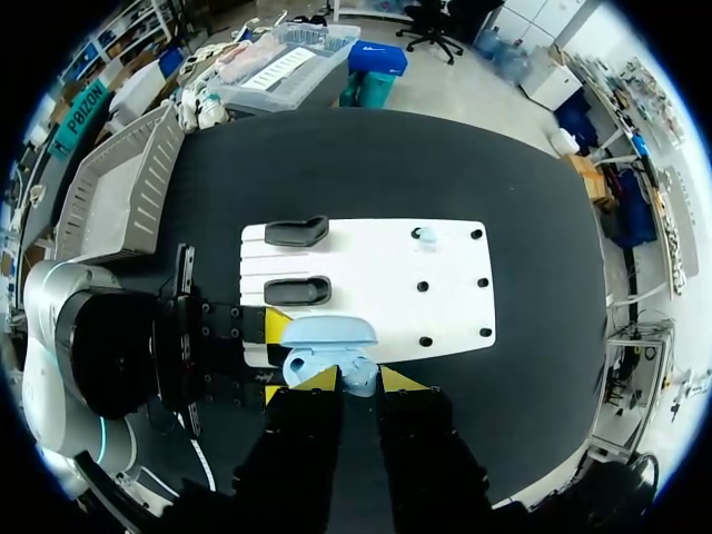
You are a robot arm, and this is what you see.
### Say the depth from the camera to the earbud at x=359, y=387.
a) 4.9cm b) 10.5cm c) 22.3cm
b

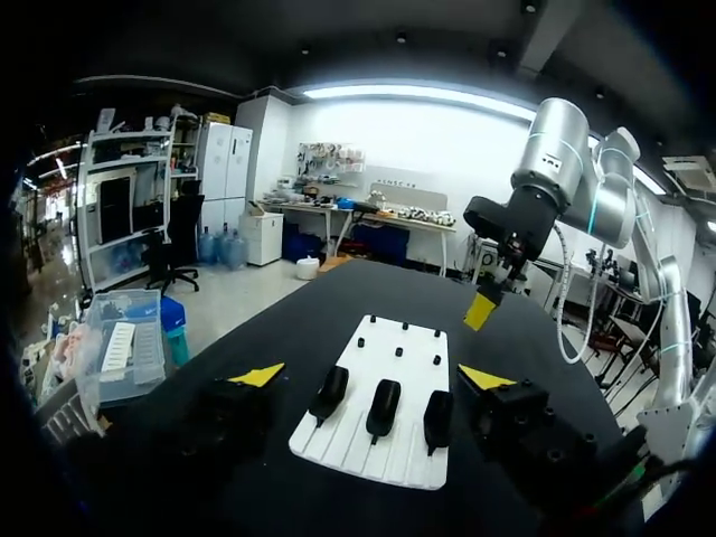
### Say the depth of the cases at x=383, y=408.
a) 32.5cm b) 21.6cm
b

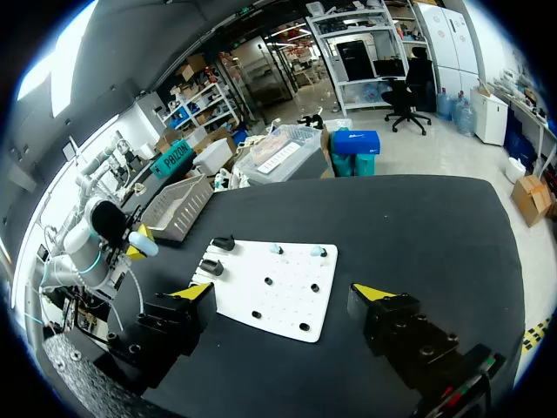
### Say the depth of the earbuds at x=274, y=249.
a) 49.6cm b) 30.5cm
b

